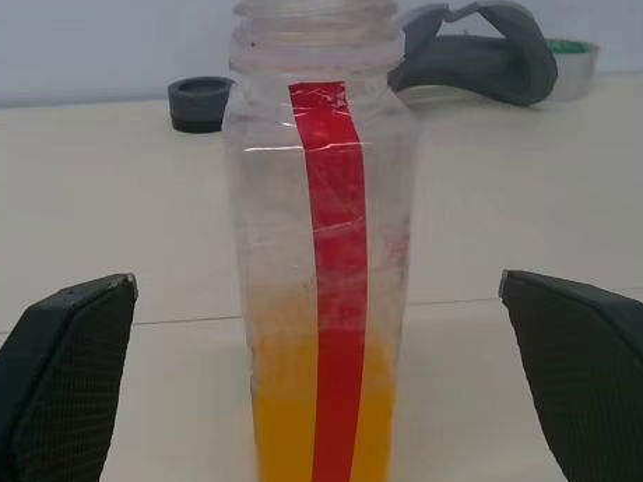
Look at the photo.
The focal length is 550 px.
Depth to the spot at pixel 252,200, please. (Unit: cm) I'd say 11.5cm.
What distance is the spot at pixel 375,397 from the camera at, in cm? The spot at pixel 375,397 sits about 14.7cm away.
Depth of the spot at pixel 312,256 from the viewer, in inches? Roughly 4.8in from the viewpoint.
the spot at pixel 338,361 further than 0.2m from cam No
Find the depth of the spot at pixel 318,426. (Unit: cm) Roughly 14.7cm.
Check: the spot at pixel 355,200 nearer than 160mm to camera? Yes
